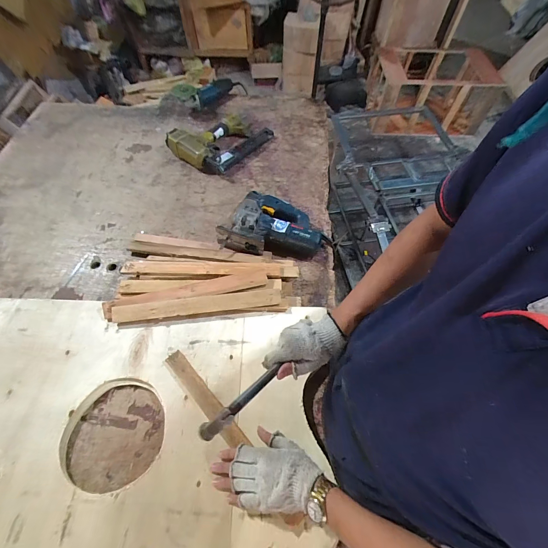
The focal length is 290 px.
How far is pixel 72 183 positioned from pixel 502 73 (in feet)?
8.290

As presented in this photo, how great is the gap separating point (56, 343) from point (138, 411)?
0.235 m

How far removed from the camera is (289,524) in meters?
0.465

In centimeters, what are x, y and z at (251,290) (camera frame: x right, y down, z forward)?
(-5.0, 3.7, 64.3)

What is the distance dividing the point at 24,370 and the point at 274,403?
50.9 cm

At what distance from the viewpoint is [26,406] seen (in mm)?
544

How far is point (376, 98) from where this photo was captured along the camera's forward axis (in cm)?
199.4

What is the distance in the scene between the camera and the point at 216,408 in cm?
54.5

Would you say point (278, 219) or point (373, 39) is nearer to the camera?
point (278, 219)

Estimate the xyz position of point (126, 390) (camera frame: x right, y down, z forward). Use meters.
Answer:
(-0.301, 0.237, 0.582)

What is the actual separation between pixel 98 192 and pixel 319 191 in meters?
0.660

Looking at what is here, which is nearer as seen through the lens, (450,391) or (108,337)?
(450,391)

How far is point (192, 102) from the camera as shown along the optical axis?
100.5cm

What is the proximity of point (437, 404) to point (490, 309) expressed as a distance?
0.386 feet

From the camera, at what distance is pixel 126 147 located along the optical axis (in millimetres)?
959

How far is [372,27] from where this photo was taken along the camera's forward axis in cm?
193.0

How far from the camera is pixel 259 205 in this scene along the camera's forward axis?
76.7cm

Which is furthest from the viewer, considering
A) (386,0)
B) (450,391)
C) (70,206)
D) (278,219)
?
(386,0)

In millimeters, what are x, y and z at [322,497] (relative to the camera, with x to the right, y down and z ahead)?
(73, 335, 428)

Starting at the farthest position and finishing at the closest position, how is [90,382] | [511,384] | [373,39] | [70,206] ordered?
1. [373,39]
2. [70,206]
3. [90,382]
4. [511,384]

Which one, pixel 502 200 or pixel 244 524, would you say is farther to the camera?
pixel 244 524

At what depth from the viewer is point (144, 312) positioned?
62.6 centimetres

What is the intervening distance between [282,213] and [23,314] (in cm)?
65.0
